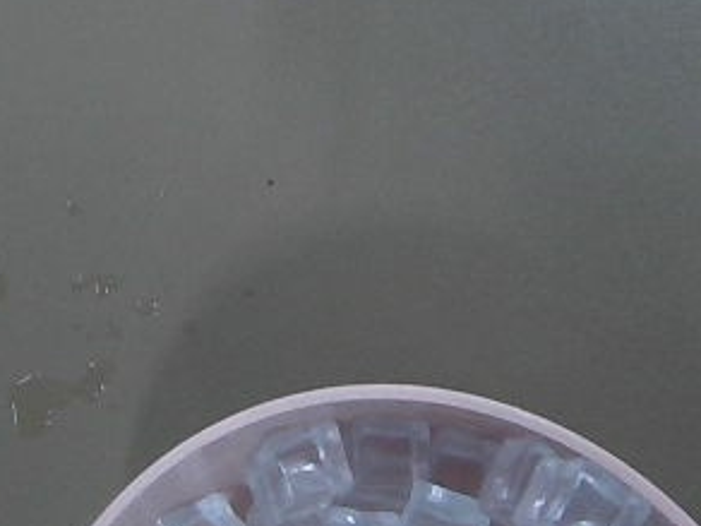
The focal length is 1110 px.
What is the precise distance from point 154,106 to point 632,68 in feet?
0.551

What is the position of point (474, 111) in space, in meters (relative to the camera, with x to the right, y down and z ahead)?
(0.042, -0.051, 0.372)

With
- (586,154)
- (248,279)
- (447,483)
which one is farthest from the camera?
(248,279)

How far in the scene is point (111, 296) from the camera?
399 millimetres

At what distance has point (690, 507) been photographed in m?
0.353

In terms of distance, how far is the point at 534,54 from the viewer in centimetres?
36.8

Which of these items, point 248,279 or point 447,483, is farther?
point 248,279

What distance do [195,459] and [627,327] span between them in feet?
0.478

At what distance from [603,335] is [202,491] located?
135 millimetres

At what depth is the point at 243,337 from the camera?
15.25 inches

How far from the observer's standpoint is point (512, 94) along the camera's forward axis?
36.9 cm

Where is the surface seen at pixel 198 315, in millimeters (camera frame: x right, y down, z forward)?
(-53, 18, 391)

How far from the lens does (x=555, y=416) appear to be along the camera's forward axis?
36.3 centimetres

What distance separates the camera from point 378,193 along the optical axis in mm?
378

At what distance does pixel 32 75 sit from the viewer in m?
0.410

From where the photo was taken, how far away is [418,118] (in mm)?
376

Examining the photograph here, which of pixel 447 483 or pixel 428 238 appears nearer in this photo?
pixel 447 483

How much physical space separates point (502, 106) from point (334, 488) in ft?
0.452

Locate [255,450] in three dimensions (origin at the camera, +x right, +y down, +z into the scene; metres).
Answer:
(-0.026, 0.051, 0.314)

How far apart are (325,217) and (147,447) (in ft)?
0.333

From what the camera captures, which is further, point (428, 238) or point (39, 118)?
point (39, 118)

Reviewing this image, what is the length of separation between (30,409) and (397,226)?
0.485ft

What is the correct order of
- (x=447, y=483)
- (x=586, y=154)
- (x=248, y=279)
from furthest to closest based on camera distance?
1. (x=248, y=279)
2. (x=586, y=154)
3. (x=447, y=483)
